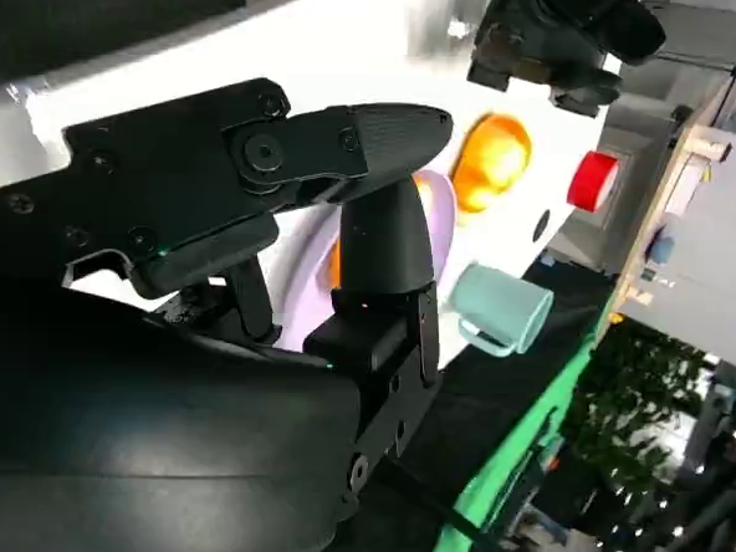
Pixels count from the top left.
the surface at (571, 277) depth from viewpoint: 47.0 in
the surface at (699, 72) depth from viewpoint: 76.9 in
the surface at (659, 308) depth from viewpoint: 93.4 in
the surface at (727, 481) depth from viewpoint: 155.2 in
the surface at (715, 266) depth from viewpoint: 82.8 in
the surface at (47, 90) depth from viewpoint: 6.3 in
